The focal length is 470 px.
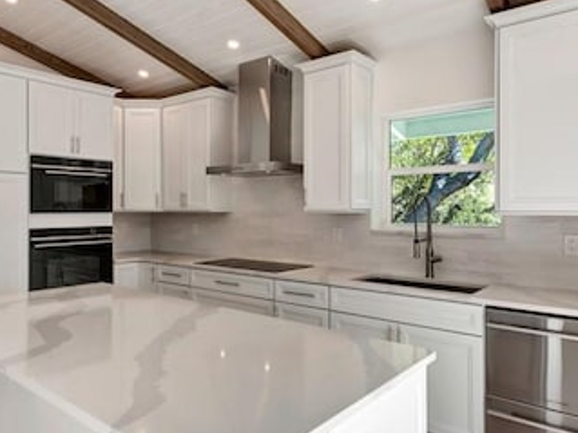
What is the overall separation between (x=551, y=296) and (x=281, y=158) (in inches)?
81.0

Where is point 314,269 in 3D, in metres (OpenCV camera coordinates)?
(0.16, 0.40, 3.74)

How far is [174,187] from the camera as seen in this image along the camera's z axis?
4474mm

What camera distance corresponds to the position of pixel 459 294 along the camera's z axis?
277 centimetres

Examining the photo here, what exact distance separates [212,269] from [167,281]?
0.60 m

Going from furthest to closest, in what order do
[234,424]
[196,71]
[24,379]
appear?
[196,71], [24,379], [234,424]

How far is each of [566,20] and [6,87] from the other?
351 centimetres

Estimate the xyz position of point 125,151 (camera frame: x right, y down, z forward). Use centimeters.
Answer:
(-163, -65, 446)

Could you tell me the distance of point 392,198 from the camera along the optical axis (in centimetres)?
371

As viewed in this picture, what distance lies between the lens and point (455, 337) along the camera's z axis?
107 inches

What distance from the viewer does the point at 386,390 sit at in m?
1.27

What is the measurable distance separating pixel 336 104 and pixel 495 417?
7.03ft

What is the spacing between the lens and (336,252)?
12.7 ft

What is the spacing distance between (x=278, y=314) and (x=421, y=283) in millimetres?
972

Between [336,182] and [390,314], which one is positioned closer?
[390,314]

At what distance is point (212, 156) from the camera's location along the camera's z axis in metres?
4.26

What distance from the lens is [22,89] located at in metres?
3.26

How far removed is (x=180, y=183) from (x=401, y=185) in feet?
6.62

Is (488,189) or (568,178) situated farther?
(488,189)

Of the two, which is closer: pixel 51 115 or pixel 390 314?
pixel 390 314

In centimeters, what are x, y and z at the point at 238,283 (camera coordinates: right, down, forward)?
(-41, 50, 360)

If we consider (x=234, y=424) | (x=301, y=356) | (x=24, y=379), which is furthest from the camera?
(x=301, y=356)

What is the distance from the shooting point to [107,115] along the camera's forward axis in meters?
3.89
